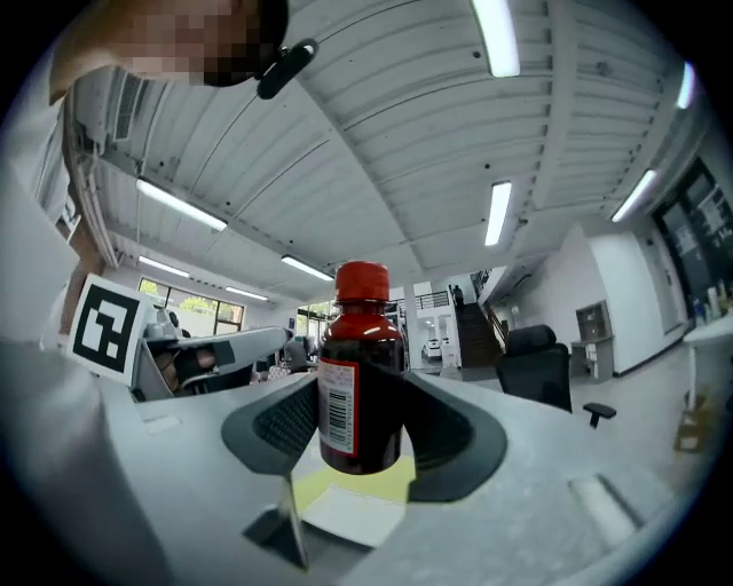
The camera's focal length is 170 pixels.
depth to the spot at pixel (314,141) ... 128.0 cm
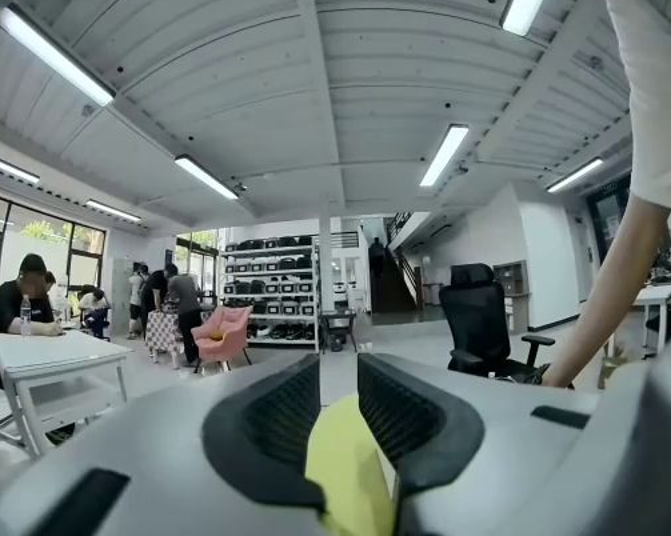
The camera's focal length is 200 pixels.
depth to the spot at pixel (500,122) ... 158.6 cm
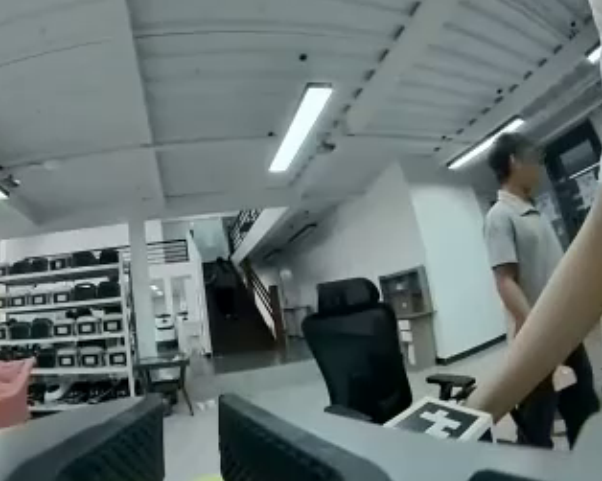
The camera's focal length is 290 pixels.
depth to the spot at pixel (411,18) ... 195.7 cm
